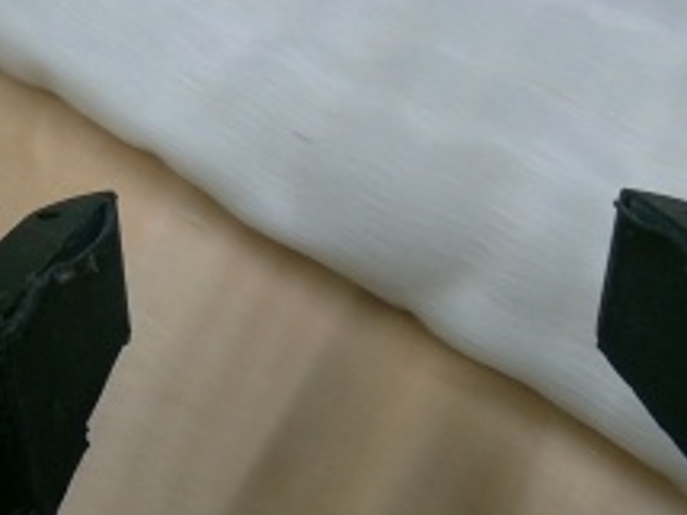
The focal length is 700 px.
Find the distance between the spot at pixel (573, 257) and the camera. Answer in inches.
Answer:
5.8 inches
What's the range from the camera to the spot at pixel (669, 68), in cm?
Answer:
16.8 centimetres
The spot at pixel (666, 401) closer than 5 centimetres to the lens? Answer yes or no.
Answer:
no
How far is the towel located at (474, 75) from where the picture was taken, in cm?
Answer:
16.9 centimetres
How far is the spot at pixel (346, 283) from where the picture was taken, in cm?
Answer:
14.6 centimetres
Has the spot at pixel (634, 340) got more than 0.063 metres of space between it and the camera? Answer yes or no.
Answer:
yes
